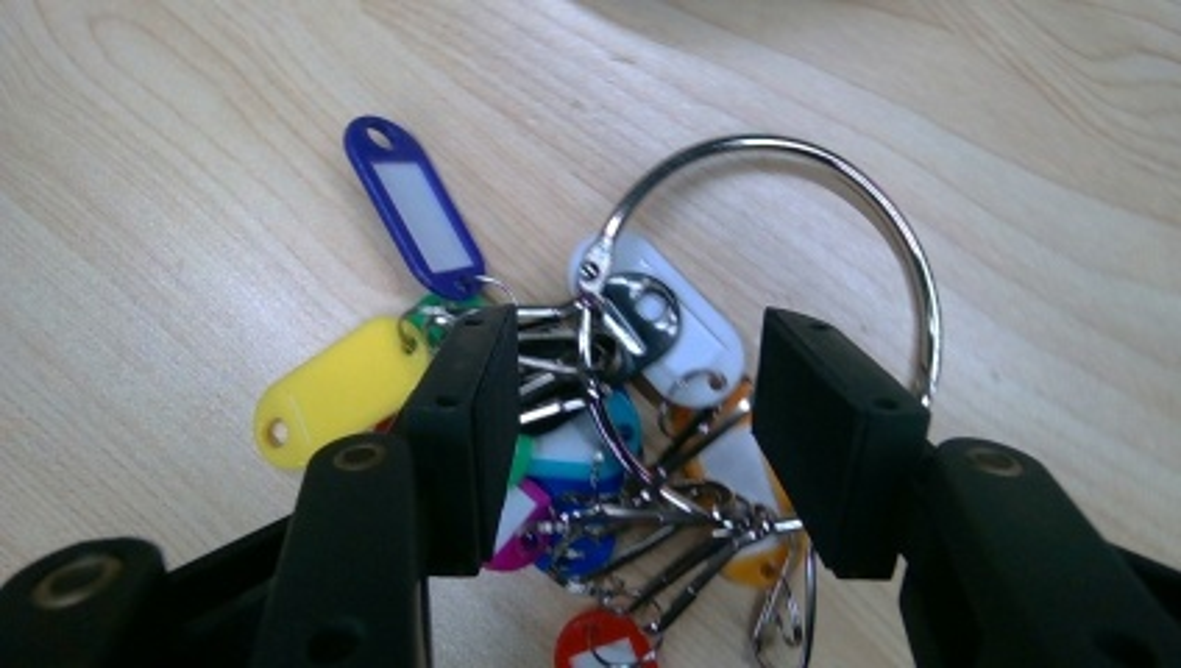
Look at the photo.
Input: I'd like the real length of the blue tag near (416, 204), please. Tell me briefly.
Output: The span of the blue tag near (416, 204) along its longest direction is 0.047 meters.
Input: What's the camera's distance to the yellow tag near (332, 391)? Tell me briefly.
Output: Relative to the camera, the yellow tag near (332, 391) sits at a depth of 0.136 meters.
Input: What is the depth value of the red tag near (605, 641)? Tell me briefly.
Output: The distance between the lens and the red tag near (605, 641) is 0.135 meters.
